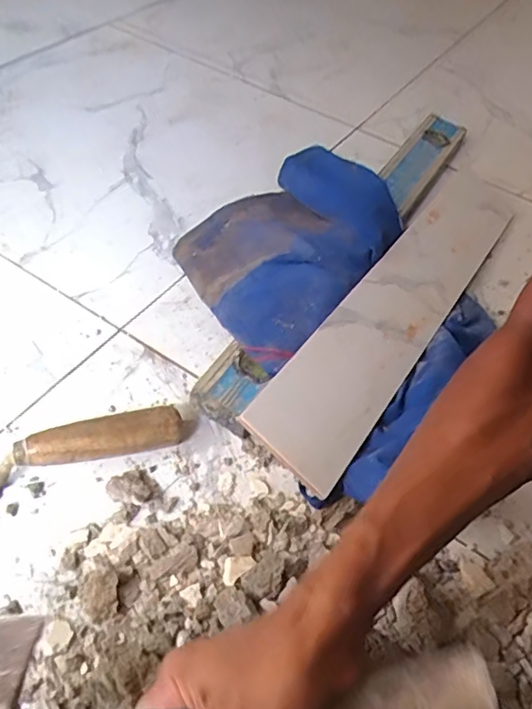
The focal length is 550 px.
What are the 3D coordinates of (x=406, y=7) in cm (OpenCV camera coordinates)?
(32.3, -79.8, 126.5)

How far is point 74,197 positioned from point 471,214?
0.475 metres

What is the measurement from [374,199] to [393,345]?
161 mm

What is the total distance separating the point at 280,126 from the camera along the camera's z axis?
0.784 meters

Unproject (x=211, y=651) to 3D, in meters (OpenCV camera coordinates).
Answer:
(-0.028, 0.154, 0.285)

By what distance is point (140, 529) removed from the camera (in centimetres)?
41.8

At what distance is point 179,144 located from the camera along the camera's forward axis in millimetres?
749

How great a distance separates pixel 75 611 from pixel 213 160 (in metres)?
0.567

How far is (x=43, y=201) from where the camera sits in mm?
653

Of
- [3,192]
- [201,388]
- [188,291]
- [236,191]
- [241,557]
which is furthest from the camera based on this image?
[236,191]

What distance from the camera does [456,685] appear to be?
11.66 inches

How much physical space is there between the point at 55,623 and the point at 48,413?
0.571 ft

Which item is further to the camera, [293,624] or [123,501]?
[123,501]

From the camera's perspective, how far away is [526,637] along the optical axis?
1.280 ft

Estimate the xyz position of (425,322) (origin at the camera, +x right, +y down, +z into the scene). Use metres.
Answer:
(0.158, -0.031, 0.544)

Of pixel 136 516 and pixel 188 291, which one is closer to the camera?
pixel 136 516

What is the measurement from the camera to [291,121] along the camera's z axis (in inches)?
31.28

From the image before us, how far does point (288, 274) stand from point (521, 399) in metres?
0.243

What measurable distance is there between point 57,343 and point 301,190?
0.282 metres

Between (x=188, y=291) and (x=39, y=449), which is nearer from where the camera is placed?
(x=39, y=449)

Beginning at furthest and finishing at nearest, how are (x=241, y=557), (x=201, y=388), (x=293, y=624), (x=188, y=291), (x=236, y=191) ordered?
(x=236, y=191) > (x=188, y=291) > (x=201, y=388) > (x=241, y=557) > (x=293, y=624)

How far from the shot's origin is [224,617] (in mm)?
373

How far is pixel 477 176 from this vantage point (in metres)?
0.697
